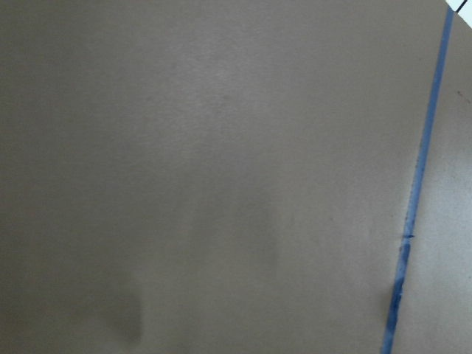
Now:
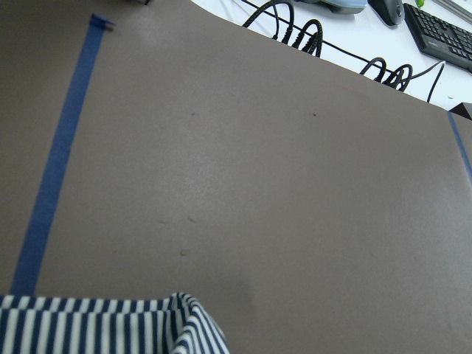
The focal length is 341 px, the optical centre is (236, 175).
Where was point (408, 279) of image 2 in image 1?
[286, 149]
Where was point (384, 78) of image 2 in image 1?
out of view
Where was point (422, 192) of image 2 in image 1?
[366, 74]
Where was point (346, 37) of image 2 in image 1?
out of view
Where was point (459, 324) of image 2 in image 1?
[331, 223]
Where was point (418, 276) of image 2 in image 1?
[303, 153]
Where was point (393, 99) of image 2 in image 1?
out of view
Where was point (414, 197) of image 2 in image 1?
[351, 73]
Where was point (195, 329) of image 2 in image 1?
out of view
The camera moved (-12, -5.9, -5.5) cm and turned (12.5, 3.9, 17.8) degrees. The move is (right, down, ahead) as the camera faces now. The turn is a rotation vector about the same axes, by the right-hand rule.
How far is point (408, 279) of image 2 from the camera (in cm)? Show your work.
In image 1: (286, 149)
Lens distortion: small
Without the rotation = (286, 149) rotated by (-12.5, -3.9, -17.8) degrees = (264, 212)
Parallax in x = 264 - 408 = -144 px
Pixels from centre = 264 - 236 = 28 px
Depth = (focal length · move right - pixels from centre · move ahead) / parallax = (341 · (-12) - 28 · (-5.5)) / (-144) = (-4092 - (-154)) / (-144) = -3938 / (-144) = 27.3 cm
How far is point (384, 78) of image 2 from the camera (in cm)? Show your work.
In image 1: out of view, so can't triangulate
Depth by eye ≈ 50.4 cm
